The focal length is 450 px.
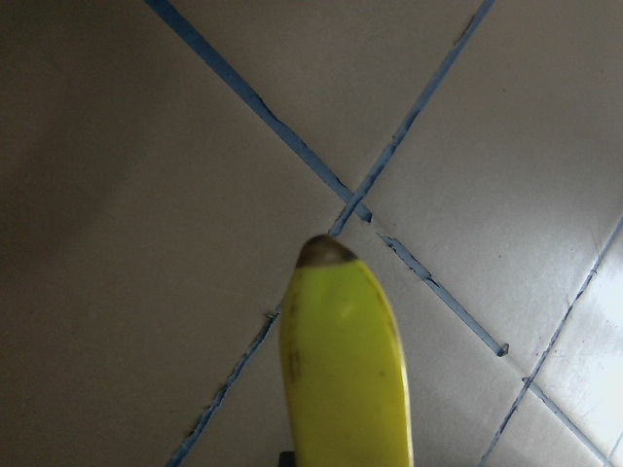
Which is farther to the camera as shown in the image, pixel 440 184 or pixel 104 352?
pixel 440 184

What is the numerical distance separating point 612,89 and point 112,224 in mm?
568

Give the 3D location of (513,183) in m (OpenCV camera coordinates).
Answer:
(0.209, -0.055, 0.470)

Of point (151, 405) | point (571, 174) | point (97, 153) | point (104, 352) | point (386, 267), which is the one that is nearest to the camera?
point (97, 153)

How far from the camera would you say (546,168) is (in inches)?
19.54

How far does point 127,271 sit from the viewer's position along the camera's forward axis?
0.916ft

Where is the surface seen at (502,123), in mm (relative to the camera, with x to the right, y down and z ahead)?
(185, -109, 438)

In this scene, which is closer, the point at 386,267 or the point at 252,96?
the point at 252,96

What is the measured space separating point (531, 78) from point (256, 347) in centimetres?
36.9

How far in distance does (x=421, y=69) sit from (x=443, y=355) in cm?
28.4

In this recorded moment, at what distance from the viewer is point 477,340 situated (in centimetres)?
50.0

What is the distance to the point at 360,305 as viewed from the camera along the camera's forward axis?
119mm

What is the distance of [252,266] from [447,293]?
22.2 cm

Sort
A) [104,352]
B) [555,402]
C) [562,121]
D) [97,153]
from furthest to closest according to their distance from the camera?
[555,402]
[562,121]
[104,352]
[97,153]

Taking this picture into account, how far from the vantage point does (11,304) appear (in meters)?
0.249

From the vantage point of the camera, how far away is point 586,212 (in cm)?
56.5

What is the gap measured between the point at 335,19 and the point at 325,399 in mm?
277

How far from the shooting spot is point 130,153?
265mm

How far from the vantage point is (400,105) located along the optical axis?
1.200 ft

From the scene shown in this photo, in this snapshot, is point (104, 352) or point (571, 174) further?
point (571, 174)

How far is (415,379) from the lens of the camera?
17.95 inches

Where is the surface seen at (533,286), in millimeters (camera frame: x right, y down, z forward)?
(263, 60, 537)

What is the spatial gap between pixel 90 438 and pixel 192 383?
7.0 cm
